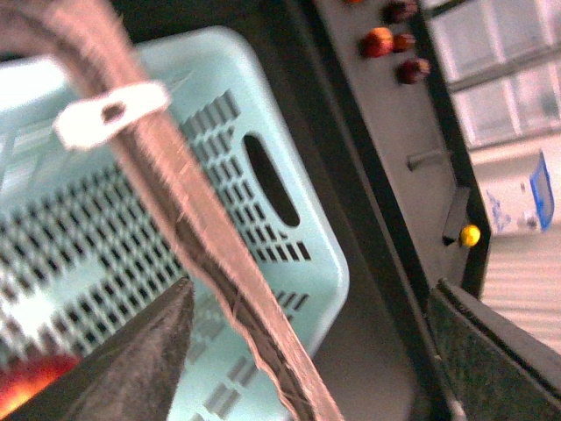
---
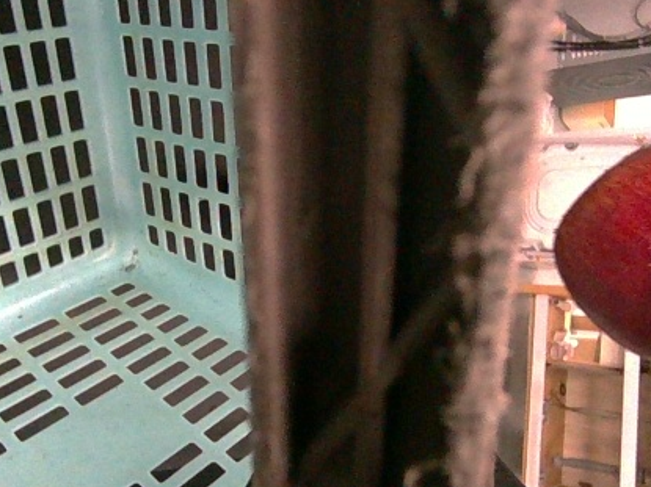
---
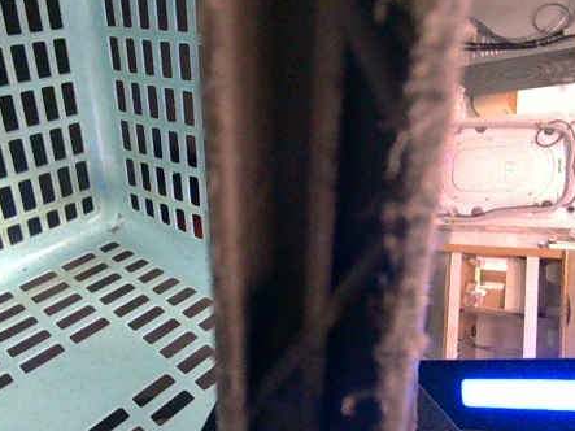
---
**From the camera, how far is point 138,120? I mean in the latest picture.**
The distance between the lens and point 138,120 is 0.318m.

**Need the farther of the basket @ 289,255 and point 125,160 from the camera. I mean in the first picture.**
Of the two, the basket @ 289,255 and point 125,160, the farther is the basket @ 289,255.

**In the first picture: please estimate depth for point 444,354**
Point 444,354 lies at roughly 0.091m from the camera.

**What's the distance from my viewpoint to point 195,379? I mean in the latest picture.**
The camera is separated from point 195,379 by 0.260m.

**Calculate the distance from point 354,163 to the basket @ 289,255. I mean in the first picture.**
The Euclidean distance from point 354,163 to the basket @ 289,255 measures 0.369m.

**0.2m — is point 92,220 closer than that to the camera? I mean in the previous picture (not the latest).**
nope

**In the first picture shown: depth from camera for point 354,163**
The distance from the camera to point 354,163 comes out to 0.713m.

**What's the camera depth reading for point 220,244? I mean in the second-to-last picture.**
The distance from the camera to point 220,244 comes out to 0.320m.

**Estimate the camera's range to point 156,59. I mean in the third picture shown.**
The photo places point 156,59 at a depth of 0.290m.

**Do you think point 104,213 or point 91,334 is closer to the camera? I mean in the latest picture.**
Checking point 104,213 against point 91,334, the one with less depth is point 91,334.

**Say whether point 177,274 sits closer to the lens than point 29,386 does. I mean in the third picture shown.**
nope

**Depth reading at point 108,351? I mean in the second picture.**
Seen from the camera, point 108,351 lies at a depth of 0.305m.

